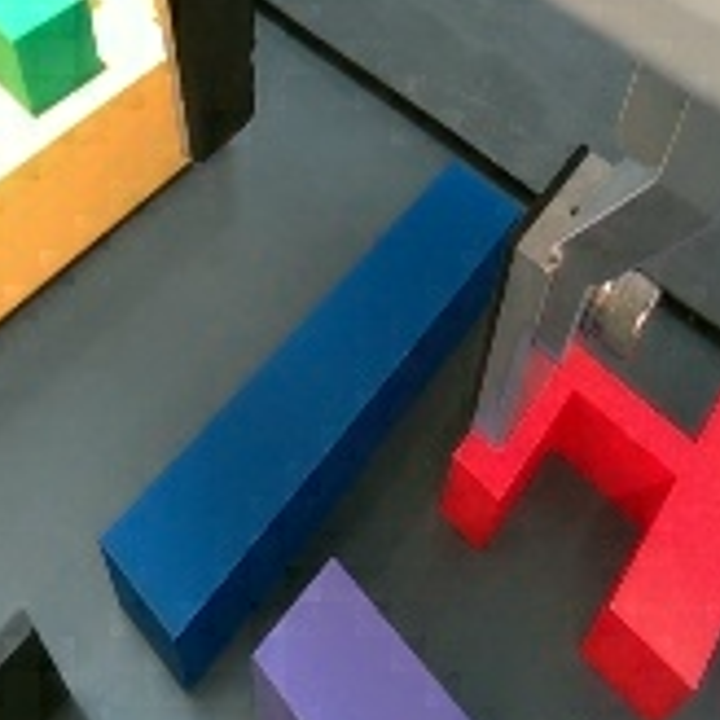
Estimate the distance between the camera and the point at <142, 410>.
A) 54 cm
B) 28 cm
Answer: B)
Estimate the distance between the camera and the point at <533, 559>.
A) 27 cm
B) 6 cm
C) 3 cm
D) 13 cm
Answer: A)
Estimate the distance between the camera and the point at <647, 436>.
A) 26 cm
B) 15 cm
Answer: A)
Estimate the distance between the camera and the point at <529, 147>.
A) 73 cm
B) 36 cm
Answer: B)
